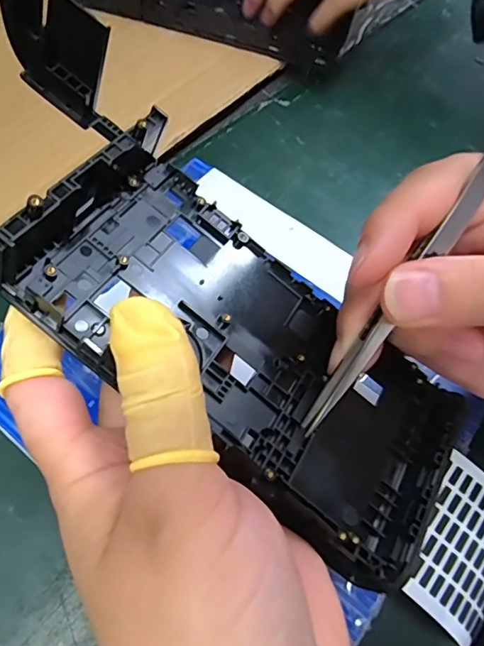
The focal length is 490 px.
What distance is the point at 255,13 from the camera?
0.36 m

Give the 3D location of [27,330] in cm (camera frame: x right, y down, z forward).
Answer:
(-6.2, 0.2, 13.4)

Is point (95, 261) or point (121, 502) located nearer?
point (121, 502)

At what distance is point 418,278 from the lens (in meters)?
0.14

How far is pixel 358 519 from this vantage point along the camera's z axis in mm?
151

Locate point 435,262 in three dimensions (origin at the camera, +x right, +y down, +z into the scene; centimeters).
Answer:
(5.2, -1.6, 14.5)

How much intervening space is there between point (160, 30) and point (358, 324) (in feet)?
0.98

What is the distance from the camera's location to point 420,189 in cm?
15.0

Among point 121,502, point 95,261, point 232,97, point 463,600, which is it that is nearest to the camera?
point 121,502

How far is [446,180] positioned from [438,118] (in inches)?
9.99

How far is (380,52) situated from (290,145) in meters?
0.14

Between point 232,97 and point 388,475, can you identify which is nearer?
point 388,475

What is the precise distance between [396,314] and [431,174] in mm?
44

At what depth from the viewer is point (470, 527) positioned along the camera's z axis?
0.22m

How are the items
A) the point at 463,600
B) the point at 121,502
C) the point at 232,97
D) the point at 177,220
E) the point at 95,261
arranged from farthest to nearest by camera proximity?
the point at 232,97, the point at 463,600, the point at 177,220, the point at 95,261, the point at 121,502

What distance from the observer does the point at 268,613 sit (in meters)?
0.10

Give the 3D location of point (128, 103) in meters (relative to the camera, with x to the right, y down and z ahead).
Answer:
(-0.076, -0.141, 0.316)

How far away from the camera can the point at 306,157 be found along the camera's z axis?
33.0 centimetres

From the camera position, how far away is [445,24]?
0.44 metres

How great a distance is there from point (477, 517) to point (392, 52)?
1.118ft

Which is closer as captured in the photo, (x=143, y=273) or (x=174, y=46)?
(x=143, y=273)

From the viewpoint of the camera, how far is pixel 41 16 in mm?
156

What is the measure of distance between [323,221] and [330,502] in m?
0.20
